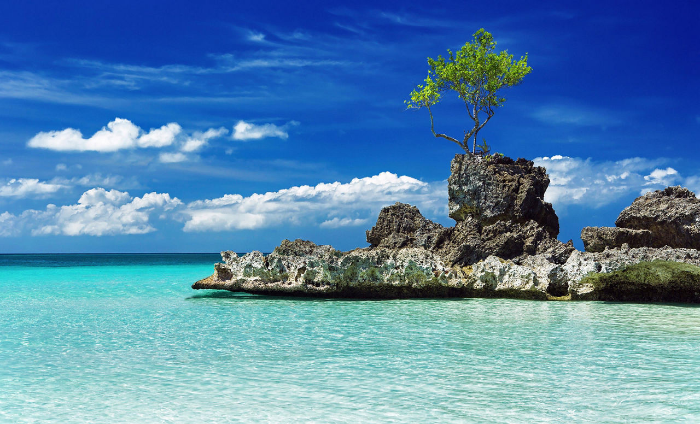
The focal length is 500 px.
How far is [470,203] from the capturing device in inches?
727

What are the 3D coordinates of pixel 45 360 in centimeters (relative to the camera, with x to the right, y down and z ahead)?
(-451, 221, 740)

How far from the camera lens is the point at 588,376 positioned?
6215mm

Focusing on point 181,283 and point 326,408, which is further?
point 181,283

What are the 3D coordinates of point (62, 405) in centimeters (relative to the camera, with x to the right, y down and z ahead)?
(-314, 211, 545)

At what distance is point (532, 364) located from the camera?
681 centimetres

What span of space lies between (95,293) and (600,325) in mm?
16453

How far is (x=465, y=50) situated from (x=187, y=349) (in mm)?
18996

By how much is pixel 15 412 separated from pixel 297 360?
335cm

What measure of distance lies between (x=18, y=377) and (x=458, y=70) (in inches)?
795

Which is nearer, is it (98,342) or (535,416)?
(535,416)

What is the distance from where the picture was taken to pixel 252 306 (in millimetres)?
12891

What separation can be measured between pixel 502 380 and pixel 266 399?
2824 millimetres

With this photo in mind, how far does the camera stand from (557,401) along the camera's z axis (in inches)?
209

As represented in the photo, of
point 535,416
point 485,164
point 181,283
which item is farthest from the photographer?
point 181,283

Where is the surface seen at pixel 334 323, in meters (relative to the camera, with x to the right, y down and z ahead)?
(-0.32, 2.27, 10.13)

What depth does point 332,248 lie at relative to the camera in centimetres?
1606

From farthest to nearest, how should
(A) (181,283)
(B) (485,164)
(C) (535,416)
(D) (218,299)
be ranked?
(A) (181,283)
(B) (485,164)
(D) (218,299)
(C) (535,416)

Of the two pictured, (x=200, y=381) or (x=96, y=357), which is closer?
(x=200, y=381)

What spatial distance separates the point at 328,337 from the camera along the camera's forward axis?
8.72 m

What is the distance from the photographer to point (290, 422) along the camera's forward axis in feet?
16.0

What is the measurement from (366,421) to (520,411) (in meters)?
1.57

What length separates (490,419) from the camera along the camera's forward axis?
15.9 feet
